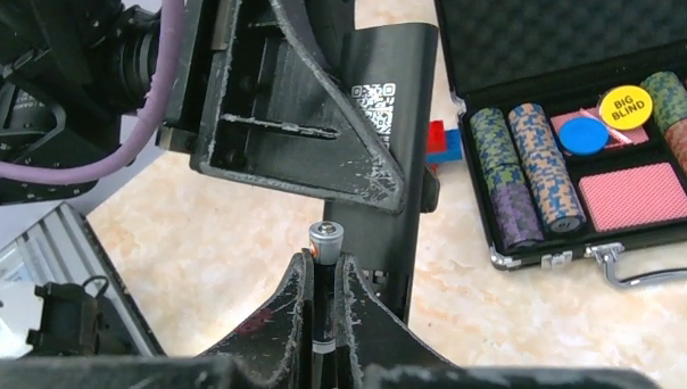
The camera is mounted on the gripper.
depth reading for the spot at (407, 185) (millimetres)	169
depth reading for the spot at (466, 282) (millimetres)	515
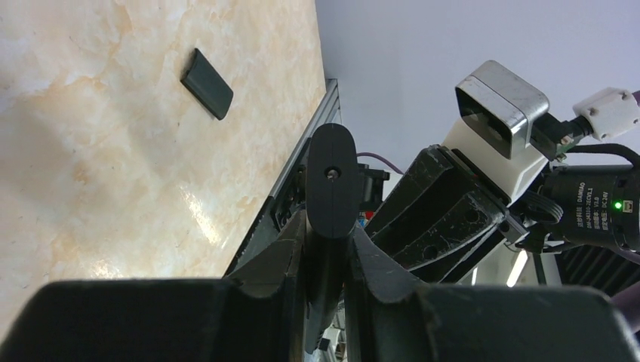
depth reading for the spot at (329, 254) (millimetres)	92
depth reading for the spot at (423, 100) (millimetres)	743
